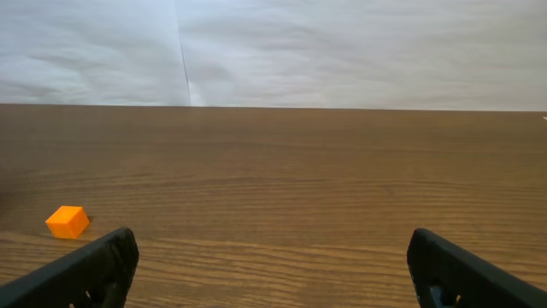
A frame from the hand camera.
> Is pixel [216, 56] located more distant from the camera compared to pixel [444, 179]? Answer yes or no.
yes
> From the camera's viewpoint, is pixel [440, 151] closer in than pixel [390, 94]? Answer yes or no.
yes
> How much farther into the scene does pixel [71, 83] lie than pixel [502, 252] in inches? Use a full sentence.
Measured from the camera, pixel [71, 83] sits behind pixel [502, 252] by 13.5 inches.
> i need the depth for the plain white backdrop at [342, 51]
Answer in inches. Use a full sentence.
In this image, the depth of the plain white backdrop at [342, 51] is roughly 22.1 inches.
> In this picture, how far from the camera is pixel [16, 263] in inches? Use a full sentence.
Relative to the camera, pixel [16, 263] sits at a depth of 11.7 inches.
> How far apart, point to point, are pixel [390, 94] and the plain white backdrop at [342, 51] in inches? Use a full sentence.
Taking depth into account, pixel [390, 94] and the plain white backdrop at [342, 51] are 5.7 inches apart.
